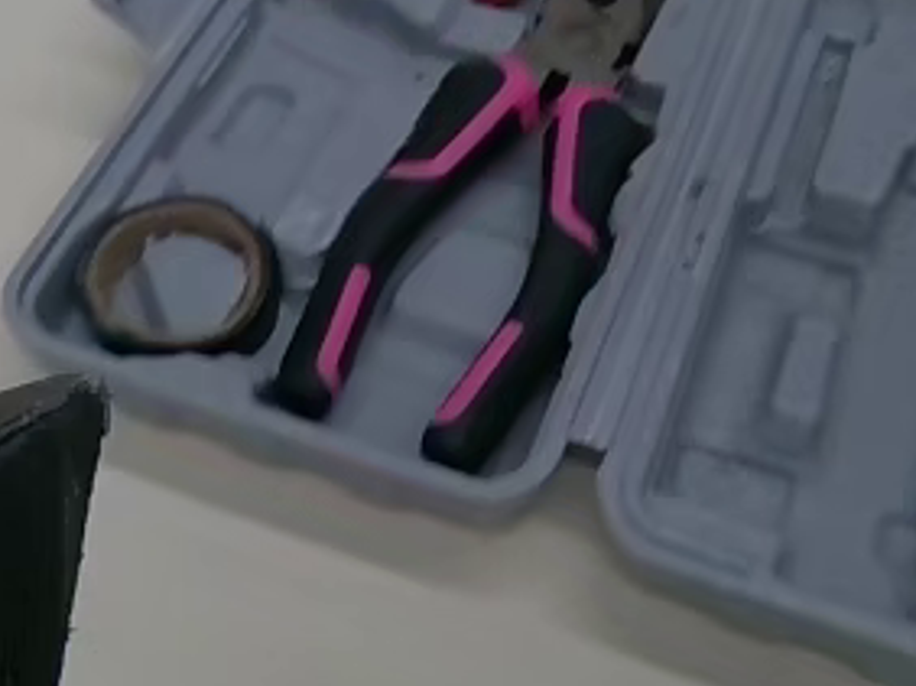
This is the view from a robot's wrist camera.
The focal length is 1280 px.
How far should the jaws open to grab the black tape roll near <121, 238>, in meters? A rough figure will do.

0.04 m

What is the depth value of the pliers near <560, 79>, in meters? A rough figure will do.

0.29 m

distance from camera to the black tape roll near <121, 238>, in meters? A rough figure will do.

0.27 m

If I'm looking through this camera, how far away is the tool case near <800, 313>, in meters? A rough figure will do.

0.26 m

